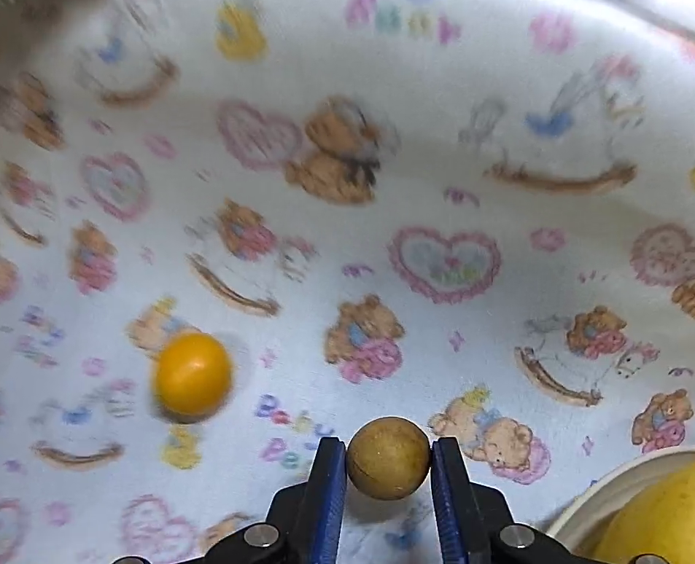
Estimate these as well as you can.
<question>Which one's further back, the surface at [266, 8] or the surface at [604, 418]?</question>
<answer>surface at [604, 418]</answer>
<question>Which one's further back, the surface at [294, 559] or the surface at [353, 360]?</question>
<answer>surface at [353, 360]</answer>
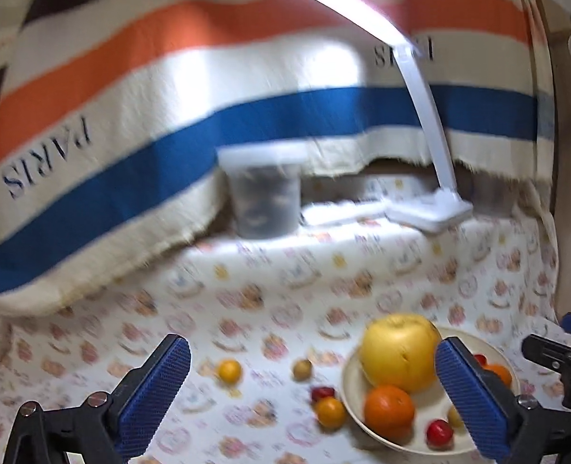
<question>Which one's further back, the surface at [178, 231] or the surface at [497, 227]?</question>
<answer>surface at [497, 227]</answer>
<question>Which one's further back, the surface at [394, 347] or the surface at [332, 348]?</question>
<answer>surface at [332, 348]</answer>
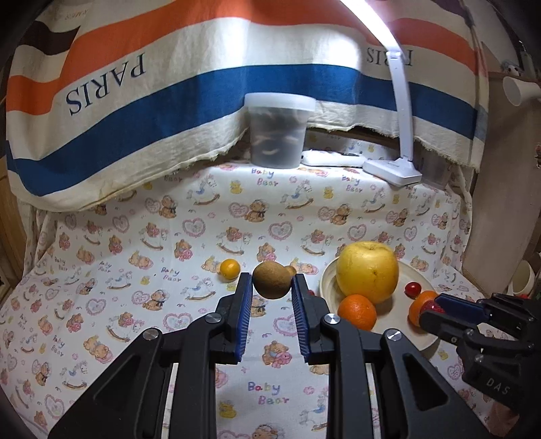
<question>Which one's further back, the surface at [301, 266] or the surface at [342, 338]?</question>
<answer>surface at [301, 266]</answer>
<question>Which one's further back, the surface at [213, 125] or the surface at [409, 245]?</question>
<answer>surface at [409, 245]</answer>
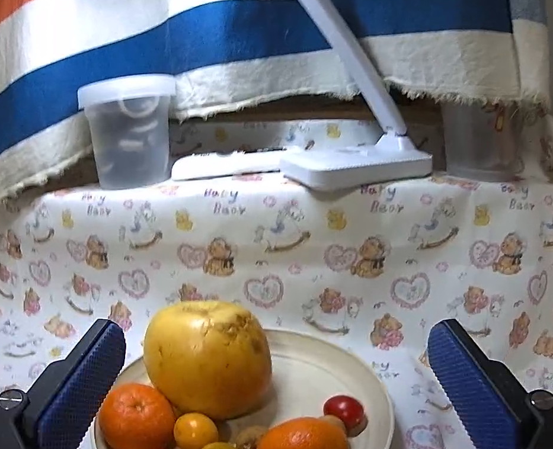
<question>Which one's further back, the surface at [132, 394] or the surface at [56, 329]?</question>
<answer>surface at [56, 329]</answer>
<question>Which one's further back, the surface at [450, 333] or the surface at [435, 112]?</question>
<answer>surface at [435, 112]</answer>
